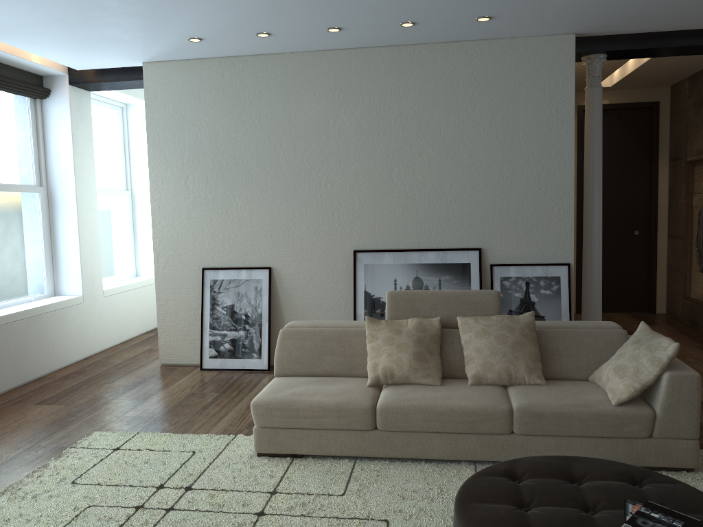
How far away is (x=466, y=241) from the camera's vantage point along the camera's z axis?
18.4ft

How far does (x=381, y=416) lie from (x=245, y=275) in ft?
8.98

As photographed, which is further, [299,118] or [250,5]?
[299,118]

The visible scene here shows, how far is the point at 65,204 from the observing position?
647 cm

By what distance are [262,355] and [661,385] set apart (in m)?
3.56

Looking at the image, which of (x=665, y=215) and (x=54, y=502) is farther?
(x=665, y=215)

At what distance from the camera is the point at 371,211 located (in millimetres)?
5706

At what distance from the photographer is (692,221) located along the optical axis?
7.52 m

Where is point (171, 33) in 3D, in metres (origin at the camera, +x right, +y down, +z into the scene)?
(-1.48, -1.88, 4.99)

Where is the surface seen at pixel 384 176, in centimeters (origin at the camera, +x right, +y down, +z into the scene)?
(31, -81, 566)

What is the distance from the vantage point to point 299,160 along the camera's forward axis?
577 centimetres

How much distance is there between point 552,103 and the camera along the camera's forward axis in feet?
17.6

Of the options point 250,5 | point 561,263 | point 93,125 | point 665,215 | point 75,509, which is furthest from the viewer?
point 665,215

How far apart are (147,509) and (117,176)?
227 inches

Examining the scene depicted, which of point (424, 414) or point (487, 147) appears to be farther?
point (487, 147)

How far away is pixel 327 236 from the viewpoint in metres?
5.79

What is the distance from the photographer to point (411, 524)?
291cm

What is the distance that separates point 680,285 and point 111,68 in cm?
714

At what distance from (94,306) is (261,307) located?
217 cm

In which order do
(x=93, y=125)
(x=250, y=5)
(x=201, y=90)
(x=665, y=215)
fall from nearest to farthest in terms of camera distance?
(x=250, y=5)
(x=201, y=90)
(x=93, y=125)
(x=665, y=215)

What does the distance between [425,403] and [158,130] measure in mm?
3929

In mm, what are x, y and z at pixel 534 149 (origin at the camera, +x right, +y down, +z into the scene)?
(1634, -1014, 5436)

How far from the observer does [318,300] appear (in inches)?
231
